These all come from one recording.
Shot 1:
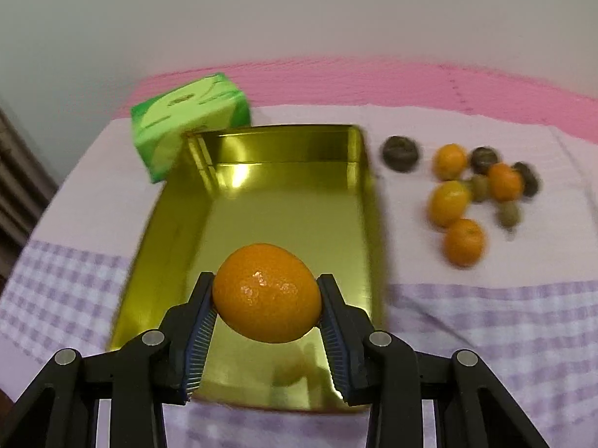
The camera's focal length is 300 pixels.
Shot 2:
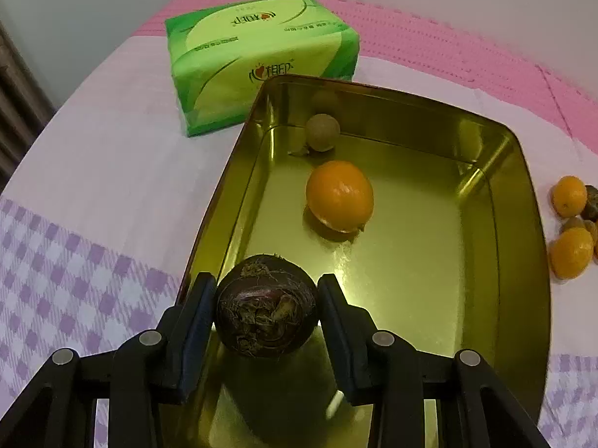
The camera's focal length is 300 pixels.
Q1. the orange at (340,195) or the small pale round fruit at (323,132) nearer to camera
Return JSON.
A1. {"answer": "orange"}

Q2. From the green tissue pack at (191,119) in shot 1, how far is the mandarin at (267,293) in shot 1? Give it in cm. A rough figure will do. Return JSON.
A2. {"answer_cm": 25}

